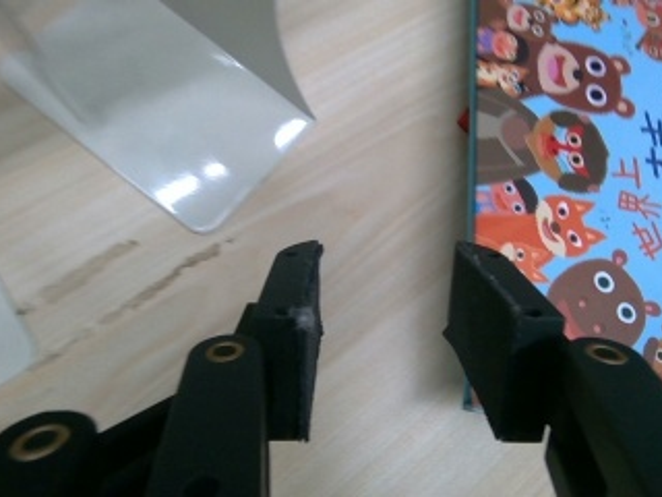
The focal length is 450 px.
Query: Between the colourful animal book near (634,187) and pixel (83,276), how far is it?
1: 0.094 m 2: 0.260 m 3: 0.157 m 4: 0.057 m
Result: 2
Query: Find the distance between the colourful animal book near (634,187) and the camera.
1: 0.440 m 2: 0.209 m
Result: 2
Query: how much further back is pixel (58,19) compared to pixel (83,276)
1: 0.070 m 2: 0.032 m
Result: 2
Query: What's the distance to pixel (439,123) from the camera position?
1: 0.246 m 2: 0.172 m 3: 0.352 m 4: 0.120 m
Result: 1
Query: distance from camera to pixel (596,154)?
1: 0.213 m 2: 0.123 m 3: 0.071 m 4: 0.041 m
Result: 1
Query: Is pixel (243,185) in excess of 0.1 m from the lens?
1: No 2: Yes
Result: 2
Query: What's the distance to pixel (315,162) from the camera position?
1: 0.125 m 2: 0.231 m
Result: 2
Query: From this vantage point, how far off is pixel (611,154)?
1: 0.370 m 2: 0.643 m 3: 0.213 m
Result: 3
